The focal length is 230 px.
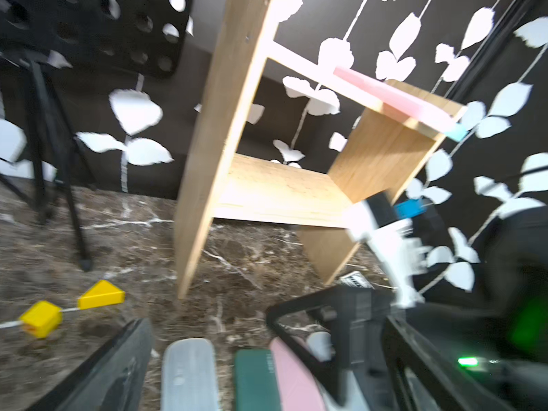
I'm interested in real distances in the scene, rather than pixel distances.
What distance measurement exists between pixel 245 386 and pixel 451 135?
486 mm

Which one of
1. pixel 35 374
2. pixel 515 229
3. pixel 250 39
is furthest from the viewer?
pixel 35 374

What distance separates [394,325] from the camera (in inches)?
3.65

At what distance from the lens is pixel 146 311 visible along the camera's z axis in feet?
1.316

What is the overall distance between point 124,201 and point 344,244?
556 millimetres

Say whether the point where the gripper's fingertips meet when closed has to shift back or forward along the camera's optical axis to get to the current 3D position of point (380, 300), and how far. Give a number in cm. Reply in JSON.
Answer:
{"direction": "forward", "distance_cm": 6.4}

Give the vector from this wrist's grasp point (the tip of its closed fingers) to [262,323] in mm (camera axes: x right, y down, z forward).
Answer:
(-24, 177, 380)

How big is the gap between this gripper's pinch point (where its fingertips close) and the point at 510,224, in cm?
13.1

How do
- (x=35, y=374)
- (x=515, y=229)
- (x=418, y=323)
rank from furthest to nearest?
1. (x=35, y=374)
2. (x=418, y=323)
3. (x=515, y=229)

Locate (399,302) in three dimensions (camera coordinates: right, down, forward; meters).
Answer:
(0.093, 0.068, 0.175)

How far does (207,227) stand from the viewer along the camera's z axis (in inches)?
13.94

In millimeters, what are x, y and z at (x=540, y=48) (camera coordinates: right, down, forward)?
(720, -397, 623)

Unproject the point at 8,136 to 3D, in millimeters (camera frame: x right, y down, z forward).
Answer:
(-554, -135, 466)

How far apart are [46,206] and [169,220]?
225 millimetres

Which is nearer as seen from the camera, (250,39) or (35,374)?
(250,39)

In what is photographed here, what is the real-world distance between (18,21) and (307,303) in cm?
42.1

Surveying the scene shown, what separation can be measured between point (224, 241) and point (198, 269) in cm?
11.3

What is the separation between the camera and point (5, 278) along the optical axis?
0.350m

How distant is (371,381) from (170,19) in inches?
18.81

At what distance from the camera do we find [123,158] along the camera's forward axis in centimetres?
56.9

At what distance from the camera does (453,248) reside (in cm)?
74.7

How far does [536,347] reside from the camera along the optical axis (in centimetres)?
11.9

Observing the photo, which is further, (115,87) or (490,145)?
(490,145)

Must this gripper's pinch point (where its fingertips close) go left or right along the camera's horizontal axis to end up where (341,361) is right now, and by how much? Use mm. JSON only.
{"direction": "right", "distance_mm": 42}

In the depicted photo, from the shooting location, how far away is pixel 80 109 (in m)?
0.482

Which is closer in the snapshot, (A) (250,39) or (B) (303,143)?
(A) (250,39)

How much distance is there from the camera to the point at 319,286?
2.066 ft
